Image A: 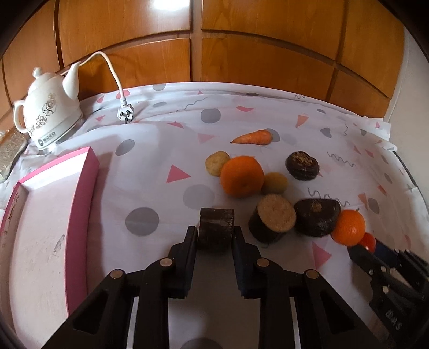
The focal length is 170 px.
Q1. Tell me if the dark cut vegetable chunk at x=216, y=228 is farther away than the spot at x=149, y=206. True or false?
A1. False

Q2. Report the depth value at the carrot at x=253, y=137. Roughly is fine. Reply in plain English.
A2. Relative to the camera, the carrot at x=253, y=137 sits at a depth of 21 centimetres.

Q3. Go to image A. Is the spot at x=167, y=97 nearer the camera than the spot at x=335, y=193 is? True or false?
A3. False

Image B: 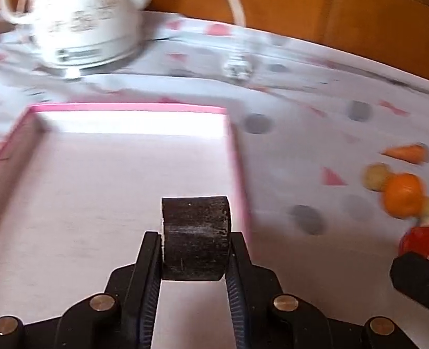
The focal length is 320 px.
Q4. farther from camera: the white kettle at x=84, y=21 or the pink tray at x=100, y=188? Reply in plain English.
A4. In this photo, of the white kettle at x=84, y=21 and the pink tray at x=100, y=188, the more distant one is the white kettle.

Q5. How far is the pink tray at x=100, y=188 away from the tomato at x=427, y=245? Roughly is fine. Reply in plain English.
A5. The vector from the pink tray at x=100, y=188 to the tomato at x=427, y=245 has a length of 22 centimetres.

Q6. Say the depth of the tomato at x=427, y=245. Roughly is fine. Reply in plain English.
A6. The distance between the camera and the tomato at x=427, y=245 comes out to 13 centimetres.

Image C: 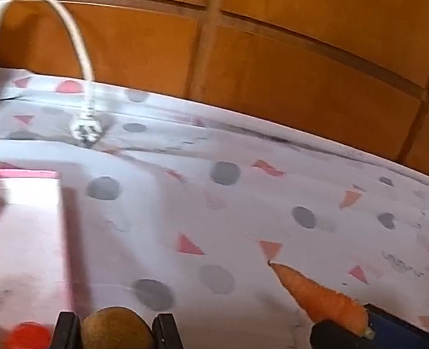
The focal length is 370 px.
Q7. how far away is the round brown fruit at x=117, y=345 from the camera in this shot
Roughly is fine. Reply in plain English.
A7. The round brown fruit at x=117, y=345 sits 10 centimetres from the camera.

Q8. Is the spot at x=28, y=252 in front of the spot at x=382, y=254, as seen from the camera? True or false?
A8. True

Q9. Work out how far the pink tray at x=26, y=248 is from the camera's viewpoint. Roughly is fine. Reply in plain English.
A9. The depth of the pink tray at x=26, y=248 is 23 centimetres.

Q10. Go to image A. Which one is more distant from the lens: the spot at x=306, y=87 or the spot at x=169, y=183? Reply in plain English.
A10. Comparing how far the spot at x=306, y=87 and the spot at x=169, y=183 are from the camera, the farther is the spot at x=306, y=87.

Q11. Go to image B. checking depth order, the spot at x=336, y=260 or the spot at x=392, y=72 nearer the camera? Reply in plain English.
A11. Of the spot at x=336, y=260 and the spot at x=392, y=72, nearest the camera position is the spot at x=336, y=260.

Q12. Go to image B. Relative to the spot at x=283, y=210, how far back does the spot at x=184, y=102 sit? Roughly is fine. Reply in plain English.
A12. With the spot at x=283, y=210 set to zero depth, the spot at x=184, y=102 sits at 9 centimetres.

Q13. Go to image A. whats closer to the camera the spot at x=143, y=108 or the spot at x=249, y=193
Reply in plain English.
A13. Of the spot at x=143, y=108 and the spot at x=249, y=193, the camera is closer to the spot at x=249, y=193.

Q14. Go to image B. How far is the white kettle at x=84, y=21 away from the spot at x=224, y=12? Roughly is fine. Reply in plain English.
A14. The straight-line distance between the white kettle at x=84, y=21 and the spot at x=224, y=12 is 23 centimetres.

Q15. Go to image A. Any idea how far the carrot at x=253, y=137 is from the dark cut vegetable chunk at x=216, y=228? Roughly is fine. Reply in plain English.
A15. The Euclidean distance from the carrot at x=253, y=137 to the dark cut vegetable chunk at x=216, y=228 measures 15 centimetres.

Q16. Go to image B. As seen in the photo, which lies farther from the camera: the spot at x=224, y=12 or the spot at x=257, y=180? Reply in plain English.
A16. Of the spot at x=224, y=12 and the spot at x=257, y=180, the one sitting further away is the spot at x=224, y=12.

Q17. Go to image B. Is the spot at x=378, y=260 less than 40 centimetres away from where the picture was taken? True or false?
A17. True

